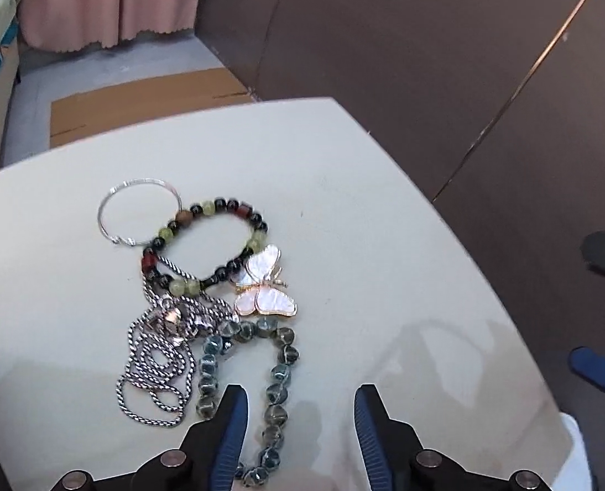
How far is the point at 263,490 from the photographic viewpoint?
0.114m

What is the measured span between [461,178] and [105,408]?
62.1cm

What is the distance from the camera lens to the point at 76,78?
0.995 meters

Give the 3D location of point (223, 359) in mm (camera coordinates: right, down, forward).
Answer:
(-36, 51, 145)

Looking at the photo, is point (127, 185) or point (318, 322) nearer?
point (318, 322)

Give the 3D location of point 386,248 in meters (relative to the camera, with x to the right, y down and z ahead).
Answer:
(0.053, 0.001, 0.210)

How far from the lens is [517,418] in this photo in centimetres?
16.1

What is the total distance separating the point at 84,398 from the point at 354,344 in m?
0.133

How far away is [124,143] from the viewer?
0.687 ft

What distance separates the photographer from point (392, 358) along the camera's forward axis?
16.6cm

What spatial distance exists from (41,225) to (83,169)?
0.161ft

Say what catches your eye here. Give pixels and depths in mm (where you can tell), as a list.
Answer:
- white table (351, 210): 222 mm
- silver hoop (102, 206)
- multicolour bead bracelet (260, 232)
- grey-blue bead strand (277, 397)
- tangled silver chain (155, 364)
- pearly butterfly pendant (266, 284): 173 mm

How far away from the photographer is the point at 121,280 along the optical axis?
15.3 centimetres

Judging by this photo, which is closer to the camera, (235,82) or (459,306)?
(459,306)

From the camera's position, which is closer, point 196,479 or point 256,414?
point 196,479

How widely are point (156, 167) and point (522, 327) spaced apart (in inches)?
24.27

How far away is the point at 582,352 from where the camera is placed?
0.484 ft

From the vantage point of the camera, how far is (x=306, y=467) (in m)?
0.124
